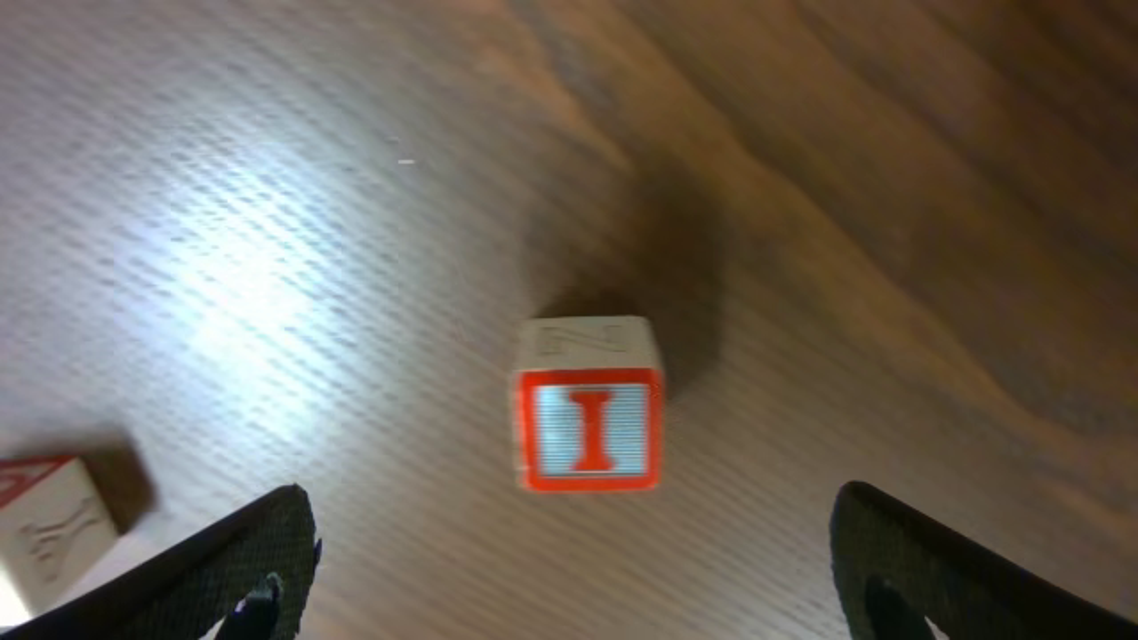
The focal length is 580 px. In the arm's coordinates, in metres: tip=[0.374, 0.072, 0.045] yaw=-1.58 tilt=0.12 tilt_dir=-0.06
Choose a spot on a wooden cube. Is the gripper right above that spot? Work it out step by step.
Wooden cube: at (587, 372)
Spot straight below the gripper: (563, 441)
Offset right in the picture ≈ 0.005 m
Offset up in the picture ≈ 0.016 m
Picture right, in the arm's axes = (cos(yaw), sin(yaw)) = (cos(-1.58), sin(-1.58)) = (-0.009, -1.000)
Picture up, in the arm's axes = (-sin(yaw), cos(yaw)) = (1.000, -0.009)
Move = offset right × picture right + offset up × picture up = 0.005 × (-0.009, -1.000) + 0.016 × (1.000, -0.009) = (0.016, -0.005) m
Target = tip + move = (0.374, 0.072) + (0.016, -0.005) = (0.390, 0.067) m
Distance to move = √(0.016² + (-0.005)²) = 0.017 m
Lined up (within 0.02 m)? 0.017 < 0.02, so yes
